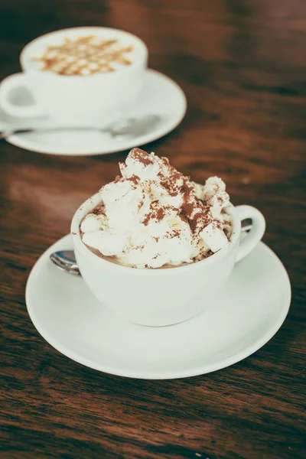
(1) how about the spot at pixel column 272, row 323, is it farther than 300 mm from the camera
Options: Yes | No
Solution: Yes
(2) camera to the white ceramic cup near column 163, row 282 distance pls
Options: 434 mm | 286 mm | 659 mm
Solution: 434 mm
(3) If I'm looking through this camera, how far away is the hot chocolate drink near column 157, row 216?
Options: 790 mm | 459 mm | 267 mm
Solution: 459 mm
